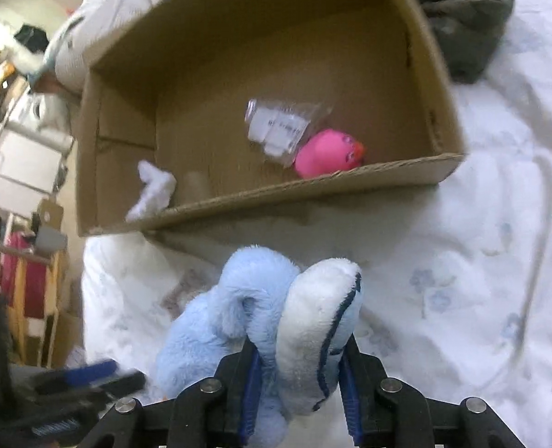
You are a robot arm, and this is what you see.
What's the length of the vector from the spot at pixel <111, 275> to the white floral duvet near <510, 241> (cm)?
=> It comes to 40.3 centimeters.
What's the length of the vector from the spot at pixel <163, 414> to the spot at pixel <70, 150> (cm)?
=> It comes to 313.2 centimeters.
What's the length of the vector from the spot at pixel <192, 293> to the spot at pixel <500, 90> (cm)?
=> It comes to 32.7 centimeters.
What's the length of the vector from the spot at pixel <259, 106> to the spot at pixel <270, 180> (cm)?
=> It comes to 6.8 centimeters.
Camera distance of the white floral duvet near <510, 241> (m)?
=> 0.136 meters from the camera.
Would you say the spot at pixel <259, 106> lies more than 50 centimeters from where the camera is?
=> no
